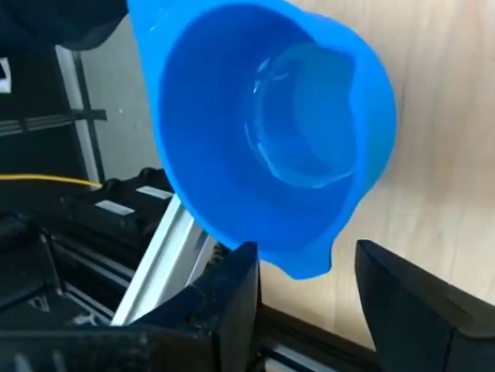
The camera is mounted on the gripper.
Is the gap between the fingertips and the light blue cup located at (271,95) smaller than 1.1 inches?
nope
